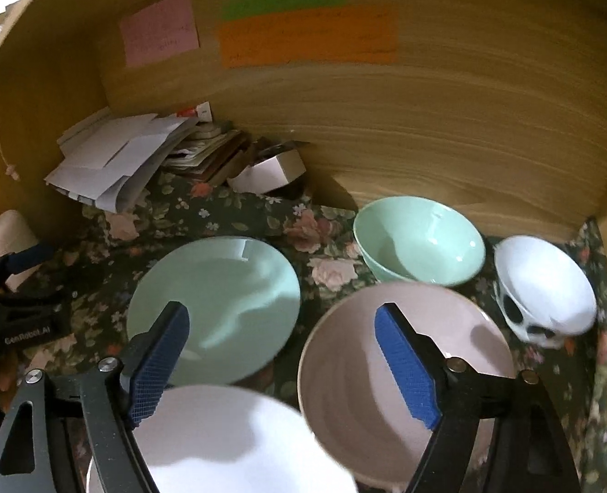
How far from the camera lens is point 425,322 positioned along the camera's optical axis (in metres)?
0.21

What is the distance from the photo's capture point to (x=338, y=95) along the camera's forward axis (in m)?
0.28

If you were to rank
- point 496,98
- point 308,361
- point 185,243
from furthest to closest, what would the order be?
point 185,243, point 496,98, point 308,361

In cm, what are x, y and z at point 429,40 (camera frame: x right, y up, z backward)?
(12.9, 19.9, -20.3)

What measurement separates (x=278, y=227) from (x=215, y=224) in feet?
0.23

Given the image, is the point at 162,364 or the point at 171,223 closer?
the point at 162,364

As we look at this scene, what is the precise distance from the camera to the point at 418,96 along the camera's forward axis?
250 mm

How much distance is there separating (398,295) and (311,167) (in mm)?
206

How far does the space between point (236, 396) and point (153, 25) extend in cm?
44.1

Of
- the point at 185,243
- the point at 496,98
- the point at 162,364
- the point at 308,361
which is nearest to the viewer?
the point at 162,364

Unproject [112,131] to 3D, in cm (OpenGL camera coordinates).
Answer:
(-26.3, 15.8, -30.5)

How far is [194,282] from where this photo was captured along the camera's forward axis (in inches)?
11.78

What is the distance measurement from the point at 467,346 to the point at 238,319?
0.682 feet

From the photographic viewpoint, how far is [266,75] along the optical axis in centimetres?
28.4

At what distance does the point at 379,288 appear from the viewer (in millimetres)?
218

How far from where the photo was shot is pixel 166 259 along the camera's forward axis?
30.7cm

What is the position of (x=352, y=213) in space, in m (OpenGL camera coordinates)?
(0.057, 0.038, -0.323)

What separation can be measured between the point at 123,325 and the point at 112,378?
9.63 inches

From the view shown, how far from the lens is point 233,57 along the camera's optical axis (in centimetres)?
27.5

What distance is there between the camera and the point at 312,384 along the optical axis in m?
0.17

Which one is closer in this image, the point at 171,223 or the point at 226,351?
the point at 226,351

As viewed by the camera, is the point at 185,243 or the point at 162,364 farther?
the point at 185,243

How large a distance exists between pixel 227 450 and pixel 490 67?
1.357ft
